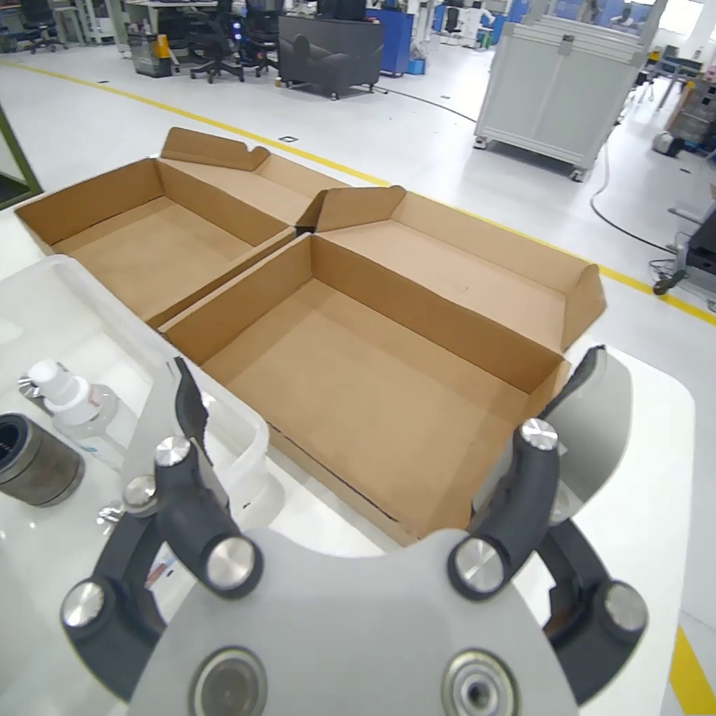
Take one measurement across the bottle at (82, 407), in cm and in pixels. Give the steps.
Actual size ≈ 3.9 cm
Edges: (64, 435), (98, 384)
Size in pixels = sqrt((98 - 64)^2 + (435 - 384)^2) = 61 px
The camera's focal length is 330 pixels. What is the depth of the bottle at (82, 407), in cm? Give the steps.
Depth = focal length * actual size / size in pixels = 330 * 3.9 / 61 = 21.1 cm
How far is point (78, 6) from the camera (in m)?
3.782
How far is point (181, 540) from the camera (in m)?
0.065
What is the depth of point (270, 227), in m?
0.443
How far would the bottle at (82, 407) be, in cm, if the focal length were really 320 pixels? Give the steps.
Depth = focal length * actual size / size in pixels = 320 * 3.9 / 61 = 20.5 cm
